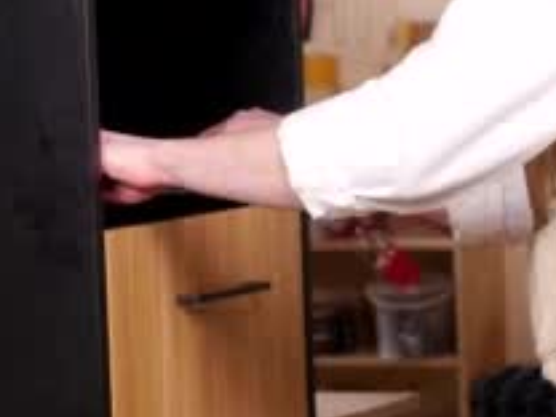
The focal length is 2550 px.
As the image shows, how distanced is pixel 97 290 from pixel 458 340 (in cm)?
272

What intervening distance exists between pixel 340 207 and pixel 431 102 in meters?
0.15

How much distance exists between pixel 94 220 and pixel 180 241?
20 cm

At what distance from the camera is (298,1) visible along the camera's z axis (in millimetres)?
3085

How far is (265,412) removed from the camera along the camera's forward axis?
295cm

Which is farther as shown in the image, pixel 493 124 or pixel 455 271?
pixel 455 271

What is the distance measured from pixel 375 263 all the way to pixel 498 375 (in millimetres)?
385

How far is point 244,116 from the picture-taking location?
281cm

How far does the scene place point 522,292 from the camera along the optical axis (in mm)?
5418

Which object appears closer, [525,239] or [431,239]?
[525,239]

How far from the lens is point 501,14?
234 centimetres

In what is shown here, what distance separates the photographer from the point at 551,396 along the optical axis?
5.03m

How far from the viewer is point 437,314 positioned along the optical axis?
527 cm

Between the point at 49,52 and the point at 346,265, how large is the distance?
3.12 meters

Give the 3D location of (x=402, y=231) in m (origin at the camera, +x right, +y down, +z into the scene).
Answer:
(0.26, 0.05, 5.30)

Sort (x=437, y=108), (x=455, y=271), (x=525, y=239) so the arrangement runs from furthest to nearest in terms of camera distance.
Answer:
(x=455, y=271) > (x=525, y=239) > (x=437, y=108)

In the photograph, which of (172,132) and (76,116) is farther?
(172,132)

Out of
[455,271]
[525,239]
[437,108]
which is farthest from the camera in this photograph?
[455,271]

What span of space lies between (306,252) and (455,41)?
726 mm

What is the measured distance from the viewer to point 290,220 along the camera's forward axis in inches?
118

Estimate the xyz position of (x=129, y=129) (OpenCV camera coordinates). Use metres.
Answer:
(-0.18, -0.10, 3.17)

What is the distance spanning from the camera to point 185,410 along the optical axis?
8.98ft

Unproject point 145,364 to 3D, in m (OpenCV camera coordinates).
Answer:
(-0.14, 0.16, 2.64)
